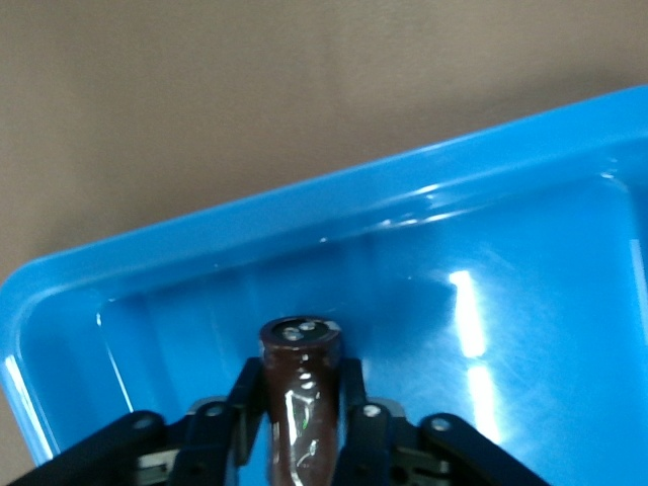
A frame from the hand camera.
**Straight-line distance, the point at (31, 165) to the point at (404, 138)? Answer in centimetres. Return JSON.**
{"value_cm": 15.1}

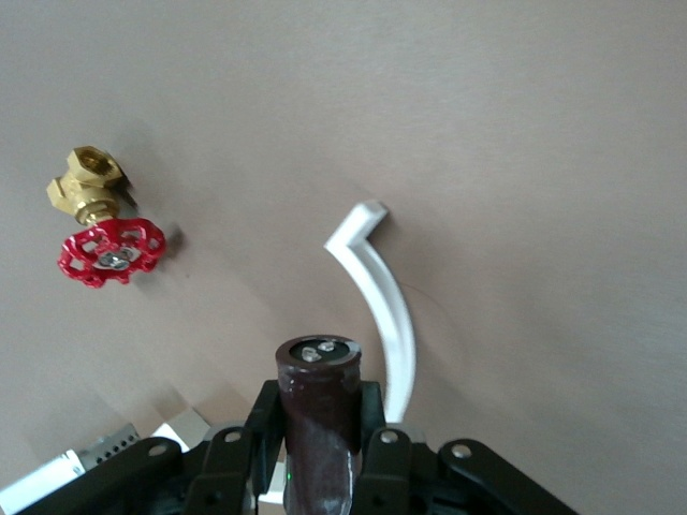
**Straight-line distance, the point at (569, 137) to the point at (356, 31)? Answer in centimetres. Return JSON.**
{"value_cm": 10.2}

